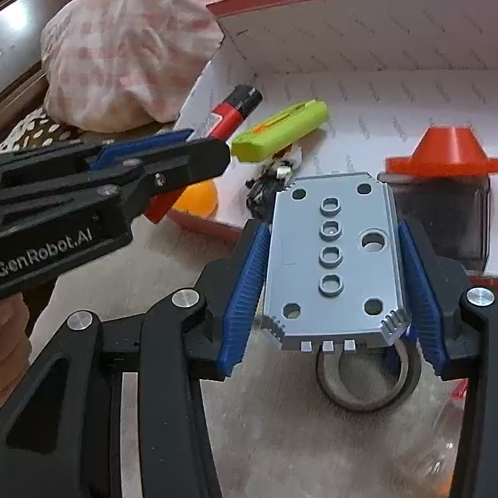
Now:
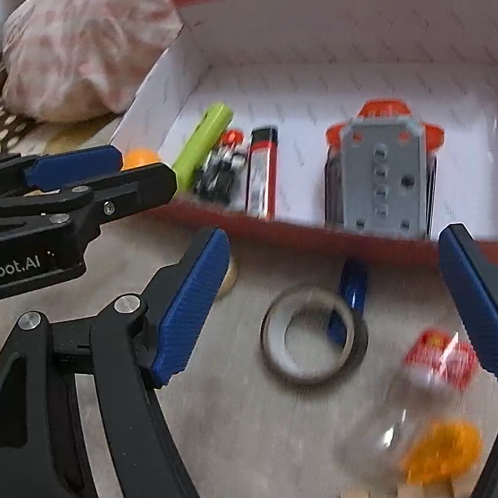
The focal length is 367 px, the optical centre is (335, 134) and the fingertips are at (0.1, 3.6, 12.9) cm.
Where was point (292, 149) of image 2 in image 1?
[345, 164]
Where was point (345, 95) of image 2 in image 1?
[397, 106]
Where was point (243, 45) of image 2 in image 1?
[288, 53]
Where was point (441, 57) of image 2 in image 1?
[495, 64]
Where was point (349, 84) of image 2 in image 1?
[401, 94]
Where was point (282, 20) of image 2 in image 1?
[328, 28]
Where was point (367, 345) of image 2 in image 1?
[420, 374]
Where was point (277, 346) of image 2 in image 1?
[331, 373]
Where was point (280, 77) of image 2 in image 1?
[328, 86]
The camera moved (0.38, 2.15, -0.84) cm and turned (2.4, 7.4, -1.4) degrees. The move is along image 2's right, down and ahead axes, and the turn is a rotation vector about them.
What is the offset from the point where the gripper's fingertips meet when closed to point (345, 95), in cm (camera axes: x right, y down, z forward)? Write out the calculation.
Same point in image 1: (397, 106)
Lens distortion: small
Corrected for the turn = (397, 106) rotated by (-2.4, -7.4, 1.4) degrees = (349, 123)
Disparity in y = 123 - 95 = 28 px
Pixels from centre = 123 - 134 = -11 px
Depth = (focal length · move down - pixels from centre · move ahead) / disparity = (367 · 2.15 - (-11) · (-0.84)) / 28 = (789.05 - 9.24) / 28 = 779.81 / 28 = 27.9 cm
Right of the camera = (x - centre x) · depth / focal length = (345 - 335) · 27.9 / 367 = 0.8 cm
Down from the camera = (y - centre y) · depth / focal length = (95 - 134) · 27.9 / 367 = -3.0 cm
Offset = (right, down, depth) - fingertips = (0.8, -3.0, 27.9) - (0.1, 3.6, 12.9) = (0.7, -6.6, 15.0) cm
Between the fingers? no
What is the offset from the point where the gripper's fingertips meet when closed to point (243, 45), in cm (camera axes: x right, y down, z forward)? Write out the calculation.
Same point in image 1: (288, 53)
Lens distortion: too large to triangulate
Depth by eye ≈ 31.9 cm
Right of the camera ≈ -8.3 cm
Down from the camera ≈ -8.0 cm
Offset = (right, down, depth) - fingertips = (-8.3, -8.0, 31.9) - (0.1, 3.6, 12.9) = (-8.4, -11.6, 19.0) cm
Between the fingers? no
